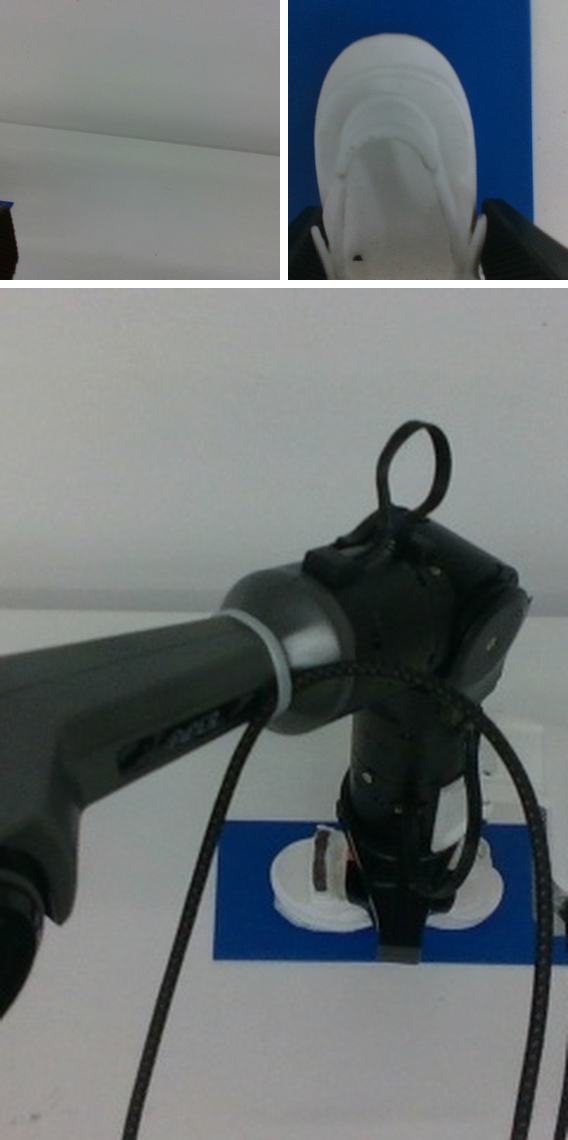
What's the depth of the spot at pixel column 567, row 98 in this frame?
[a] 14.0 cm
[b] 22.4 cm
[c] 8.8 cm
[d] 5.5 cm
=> a
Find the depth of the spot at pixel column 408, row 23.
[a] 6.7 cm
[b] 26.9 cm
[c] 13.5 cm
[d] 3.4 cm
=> c
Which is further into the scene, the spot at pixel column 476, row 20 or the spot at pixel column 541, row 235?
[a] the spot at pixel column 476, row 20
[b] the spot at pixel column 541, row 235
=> a
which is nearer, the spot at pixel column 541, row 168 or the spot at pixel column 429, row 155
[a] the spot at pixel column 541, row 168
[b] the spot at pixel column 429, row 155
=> b
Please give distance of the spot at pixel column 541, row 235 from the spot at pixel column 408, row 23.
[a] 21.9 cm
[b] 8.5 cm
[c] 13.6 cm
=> b
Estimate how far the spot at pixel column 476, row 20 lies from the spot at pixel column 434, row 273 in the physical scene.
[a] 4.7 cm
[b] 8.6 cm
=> b
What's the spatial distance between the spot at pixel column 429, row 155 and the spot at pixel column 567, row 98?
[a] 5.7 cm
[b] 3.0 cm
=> a
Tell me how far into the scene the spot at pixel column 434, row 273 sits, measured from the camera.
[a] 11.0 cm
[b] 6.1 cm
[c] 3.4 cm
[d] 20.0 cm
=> a
